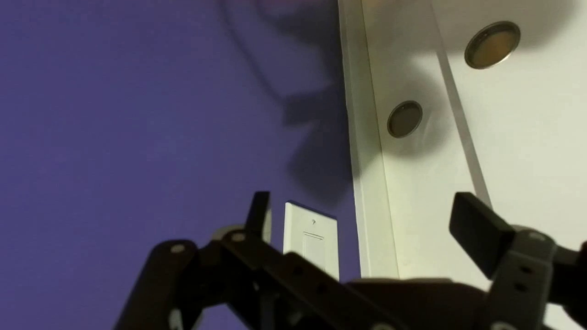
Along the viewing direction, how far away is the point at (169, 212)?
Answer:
approx. 28.5 cm
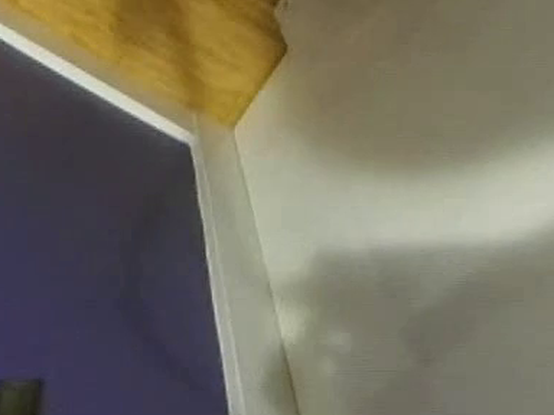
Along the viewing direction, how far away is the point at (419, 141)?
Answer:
approx. 86.4 cm
